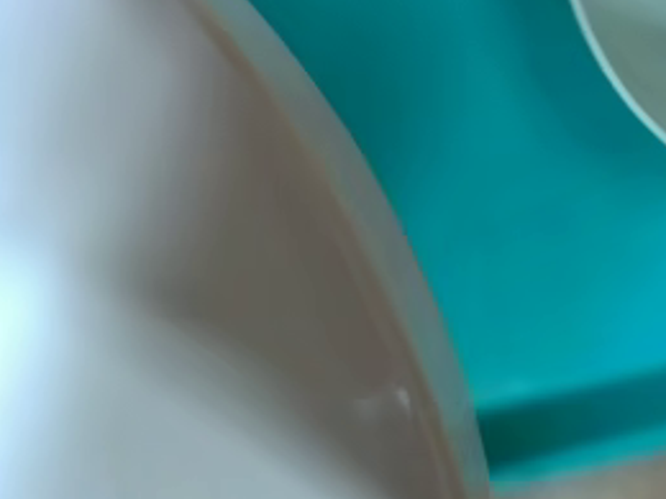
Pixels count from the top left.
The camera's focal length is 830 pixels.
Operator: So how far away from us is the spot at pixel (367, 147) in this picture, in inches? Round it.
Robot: 8 inches
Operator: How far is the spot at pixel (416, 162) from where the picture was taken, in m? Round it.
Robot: 0.19 metres
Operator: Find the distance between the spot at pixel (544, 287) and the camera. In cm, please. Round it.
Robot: 20 centimetres
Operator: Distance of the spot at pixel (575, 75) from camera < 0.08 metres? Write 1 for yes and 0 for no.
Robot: 0
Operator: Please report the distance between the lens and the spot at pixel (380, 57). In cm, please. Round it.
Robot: 19 centimetres
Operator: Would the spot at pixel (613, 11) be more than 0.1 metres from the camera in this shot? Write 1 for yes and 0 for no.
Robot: 1
